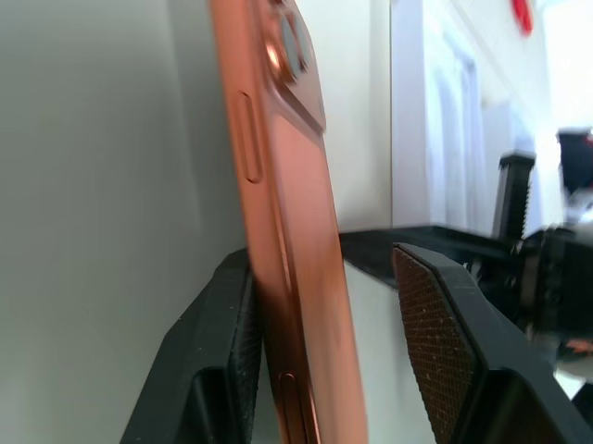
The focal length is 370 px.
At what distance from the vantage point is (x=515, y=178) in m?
0.171

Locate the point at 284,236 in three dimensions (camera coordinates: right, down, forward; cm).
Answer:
(-0.2, 0.3, 7.5)

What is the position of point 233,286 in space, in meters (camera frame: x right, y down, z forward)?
(-0.013, 0.013, 0.074)

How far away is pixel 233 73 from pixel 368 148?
0.416 feet

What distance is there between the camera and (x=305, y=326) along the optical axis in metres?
0.078

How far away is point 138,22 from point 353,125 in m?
0.112

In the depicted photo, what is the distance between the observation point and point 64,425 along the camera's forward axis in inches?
3.05

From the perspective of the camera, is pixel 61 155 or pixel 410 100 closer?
pixel 61 155

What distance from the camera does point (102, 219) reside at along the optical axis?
3.33 inches

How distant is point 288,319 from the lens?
7.5cm

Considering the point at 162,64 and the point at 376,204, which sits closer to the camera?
the point at 162,64

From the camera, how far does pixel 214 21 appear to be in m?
0.078

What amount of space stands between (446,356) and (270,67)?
2.84 inches

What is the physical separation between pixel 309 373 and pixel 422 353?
2.6 cm

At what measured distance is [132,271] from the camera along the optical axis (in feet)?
0.284

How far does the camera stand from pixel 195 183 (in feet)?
0.335

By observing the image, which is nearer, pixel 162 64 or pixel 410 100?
pixel 162 64

